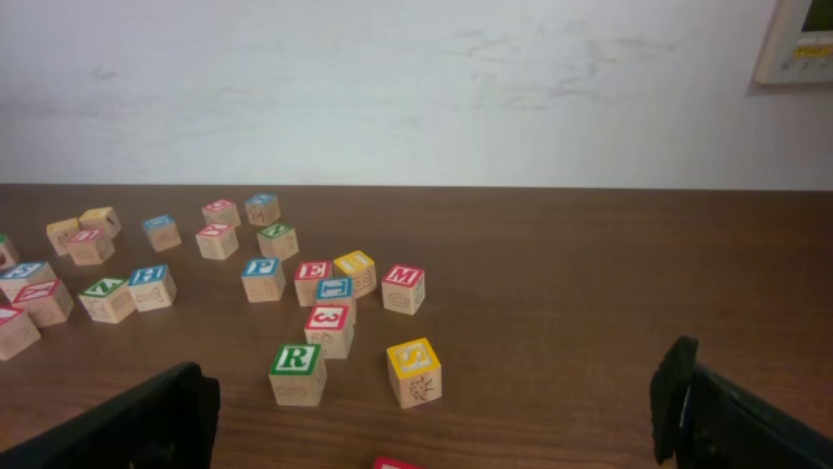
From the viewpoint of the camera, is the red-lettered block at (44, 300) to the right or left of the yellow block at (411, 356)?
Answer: left
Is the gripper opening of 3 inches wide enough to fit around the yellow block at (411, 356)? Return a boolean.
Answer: true
